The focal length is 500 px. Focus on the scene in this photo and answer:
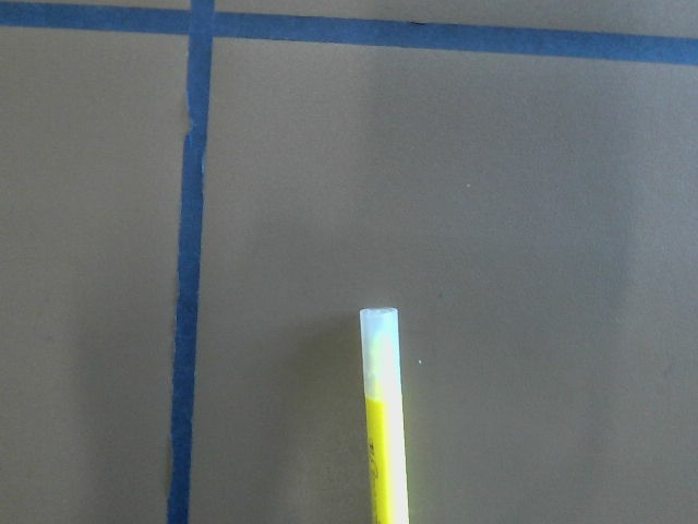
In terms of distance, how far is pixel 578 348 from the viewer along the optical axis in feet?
0.705

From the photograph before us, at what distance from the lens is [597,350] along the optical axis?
8.44 inches

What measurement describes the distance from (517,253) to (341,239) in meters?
0.074

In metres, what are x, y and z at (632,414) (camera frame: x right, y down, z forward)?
(0.121, 0.066, 0.216)

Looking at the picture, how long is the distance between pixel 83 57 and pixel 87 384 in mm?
144

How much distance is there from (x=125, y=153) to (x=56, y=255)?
0.184 ft

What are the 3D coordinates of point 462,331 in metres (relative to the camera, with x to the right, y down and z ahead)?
(0.048, 0.030, 0.217)

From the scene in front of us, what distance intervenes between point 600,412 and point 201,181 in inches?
7.81

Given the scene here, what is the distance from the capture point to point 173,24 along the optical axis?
212 mm

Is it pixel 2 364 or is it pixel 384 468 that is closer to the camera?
pixel 384 468

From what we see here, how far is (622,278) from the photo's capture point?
0.211 meters

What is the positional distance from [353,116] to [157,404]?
154 millimetres

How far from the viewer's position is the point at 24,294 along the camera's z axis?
227 millimetres

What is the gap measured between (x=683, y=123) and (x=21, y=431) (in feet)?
1.048

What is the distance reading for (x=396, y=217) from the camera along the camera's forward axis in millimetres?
214

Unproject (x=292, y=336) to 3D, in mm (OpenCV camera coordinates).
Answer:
(-25, 34, 221)

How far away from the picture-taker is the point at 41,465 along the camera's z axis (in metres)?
0.234

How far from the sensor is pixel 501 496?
0.223m

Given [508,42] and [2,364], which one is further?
[2,364]

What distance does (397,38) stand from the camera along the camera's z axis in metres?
0.208
